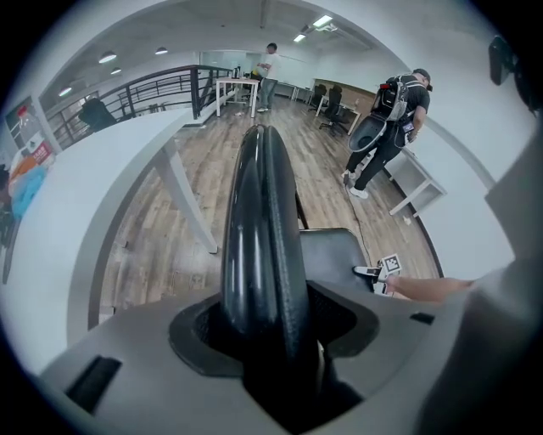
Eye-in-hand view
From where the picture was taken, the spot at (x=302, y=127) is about two hundred forty-three centimetres away.
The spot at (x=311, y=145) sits one hundred ninety-six centimetres from the camera.
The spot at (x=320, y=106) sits three hundred thirty-two centimetres from the camera.
